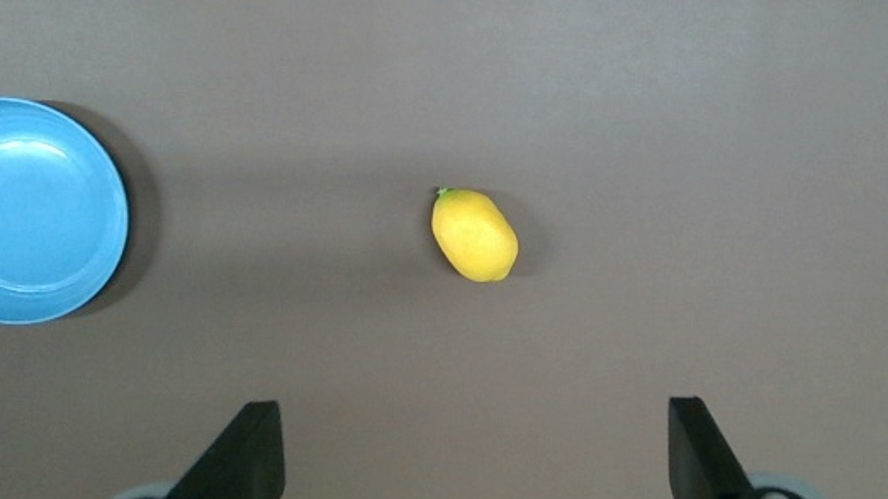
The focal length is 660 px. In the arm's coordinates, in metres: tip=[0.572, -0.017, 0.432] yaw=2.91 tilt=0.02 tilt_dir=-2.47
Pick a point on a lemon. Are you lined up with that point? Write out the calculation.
Lemon: at (476, 238)
Going straight down, the gripper lands at: (498, 187)
Error right in the picture ≈ -0.018 m
Error up in the picture ≈ -0.036 m
Picture right, in the arm's axes = (cos(yaw), sin(yaw)) = (cos(2.91), sin(2.91)) = (-0.973, 0.230)
Picture up, in the arm's axes = (-sin(yaw), cos(yaw)) = (-0.230, -0.973)
Move = error right × picture right + error up × picture up = -0.018 × (-0.973, 0.230) + (-0.036) × (-0.230, -0.973) = (0.026, 0.031) m
New position = tip + move = (0.572, -0.017) + (0.026, 0.031) = (0.598, 0.014) m
Distance to move = √(0.026² + 0.031²) = 0.040 m
Lined up (within 0.02 m)? 0.040 ≥ 0.02, so no
